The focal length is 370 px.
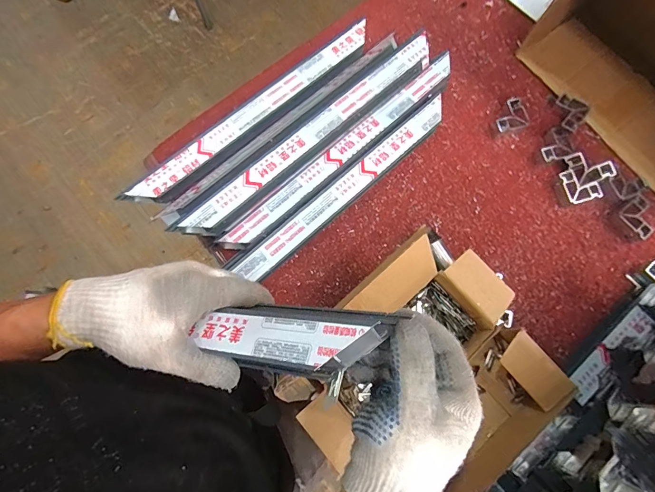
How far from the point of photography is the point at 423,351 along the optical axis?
0.261 metres

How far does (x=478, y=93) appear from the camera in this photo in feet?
1.913

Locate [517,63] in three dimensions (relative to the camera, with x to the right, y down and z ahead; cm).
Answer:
(30.2, -29.1, 58.9)

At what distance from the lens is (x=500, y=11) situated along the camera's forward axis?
23.83 inches

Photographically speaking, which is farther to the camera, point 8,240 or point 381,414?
point 8,240

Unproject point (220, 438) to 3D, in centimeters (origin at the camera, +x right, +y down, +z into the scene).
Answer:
(-9.8, 17.7, 34.0)

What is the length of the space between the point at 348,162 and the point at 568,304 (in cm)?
36.9

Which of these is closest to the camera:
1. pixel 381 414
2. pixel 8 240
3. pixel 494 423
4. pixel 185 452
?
pixel 381 414

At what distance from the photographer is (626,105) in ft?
1.809

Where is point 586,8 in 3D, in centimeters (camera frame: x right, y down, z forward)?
(38.2, -35.0, 54.7)

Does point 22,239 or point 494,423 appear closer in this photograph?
point 494,423

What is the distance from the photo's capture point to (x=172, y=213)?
52.6 cm

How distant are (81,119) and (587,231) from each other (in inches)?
69.98

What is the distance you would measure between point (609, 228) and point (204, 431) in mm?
592

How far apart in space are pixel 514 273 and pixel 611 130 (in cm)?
26.7

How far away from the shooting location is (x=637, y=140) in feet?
1.799

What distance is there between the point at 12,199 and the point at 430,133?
5.250ft

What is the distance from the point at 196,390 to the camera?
354 mm

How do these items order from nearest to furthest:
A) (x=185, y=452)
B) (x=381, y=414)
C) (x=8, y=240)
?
(x=381, y=414) < (x=185, y=452) < (x=8, y=240)

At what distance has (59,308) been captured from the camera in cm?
27.5

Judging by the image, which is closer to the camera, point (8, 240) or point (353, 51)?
point (353, 51)

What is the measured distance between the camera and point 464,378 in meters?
0.277

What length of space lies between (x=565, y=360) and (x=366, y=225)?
0.330 metres
